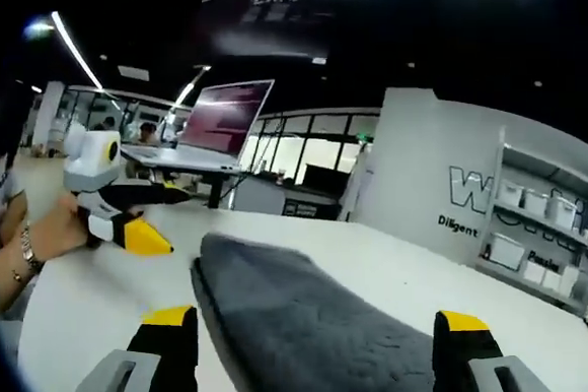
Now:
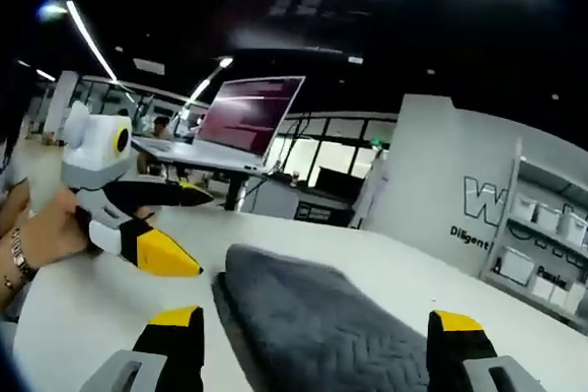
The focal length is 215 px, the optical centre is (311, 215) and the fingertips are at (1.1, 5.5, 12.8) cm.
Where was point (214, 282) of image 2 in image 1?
[192, 266]
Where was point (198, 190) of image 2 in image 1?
[179, 189]
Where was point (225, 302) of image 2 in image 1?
[201, 284]
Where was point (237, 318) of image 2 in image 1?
[213, 301]
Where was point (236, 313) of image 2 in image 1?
[212, 295]
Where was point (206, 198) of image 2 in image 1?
[186, 196]
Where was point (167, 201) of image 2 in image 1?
[153, 200]
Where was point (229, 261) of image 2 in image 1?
[204, 247]
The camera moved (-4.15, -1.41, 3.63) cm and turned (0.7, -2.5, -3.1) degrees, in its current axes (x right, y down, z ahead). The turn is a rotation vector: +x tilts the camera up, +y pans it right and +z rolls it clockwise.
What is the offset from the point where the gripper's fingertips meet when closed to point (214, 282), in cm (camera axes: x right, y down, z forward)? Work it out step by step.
Same point in image 1: (192, 266)
Lens distortion: significant, but it mostly cancels in the depth
Without the rotation = (192, 266) rotated by (-0.7, 2.5, 3.1) degrees = (201, 261)
Shift in y = 261 - 282 = -21 px
Pixels from centre = 261 - 215 = 46 px
Depth = (focal length · move down - pixels from centre · move ahead) / shift = (215 · (-1.41) - 46 · 3.63) / (-21) = (-303.15 - 166.98) / (-21) = -470.13 / (-21) = 22.4 cm
Right of the camera ≈ -11.4 cm
Down from the camera ≈ 7.8 cm
From the fingertips = (right, down, depth) - fingertips = (-11.4, 7.8, 22.4) - (1.1, 5.5, 12.8) = (-12.5, 2.3, 9.6) cm
Would the fingertips close on that exact spot? no
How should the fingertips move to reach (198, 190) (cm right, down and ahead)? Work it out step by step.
Same point in image 1: (179, 189)
Lens distortion: too large to triangulate
Depth by eye ≈ 24.8 cm
Right of the camera ≈ -14.7 cm
Down from the camera ≈ -3.3 cm
From the fingertips = (right, down, depth) - fingertips = (-14.7, -3.3, 24.8) - (1.1, 5.5, 12.8) = (-15.8, -8.8, 12.0) cm
Would the fingertips close on that exact spot? no
